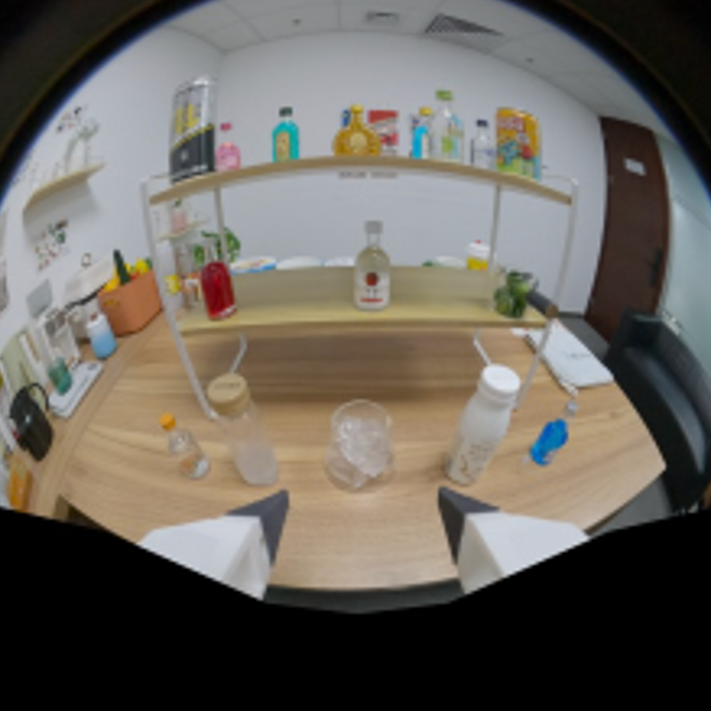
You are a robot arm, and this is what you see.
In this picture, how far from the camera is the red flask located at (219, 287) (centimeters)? 29.2 cm
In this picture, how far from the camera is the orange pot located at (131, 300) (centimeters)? 57.5 cm
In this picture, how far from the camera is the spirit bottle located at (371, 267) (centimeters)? 28.6 cm
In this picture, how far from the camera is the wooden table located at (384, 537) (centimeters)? 25.3 cm
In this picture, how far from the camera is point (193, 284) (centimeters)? 67.9 cm
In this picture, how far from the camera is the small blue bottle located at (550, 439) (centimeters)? 29.2 cm
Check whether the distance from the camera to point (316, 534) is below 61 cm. yes
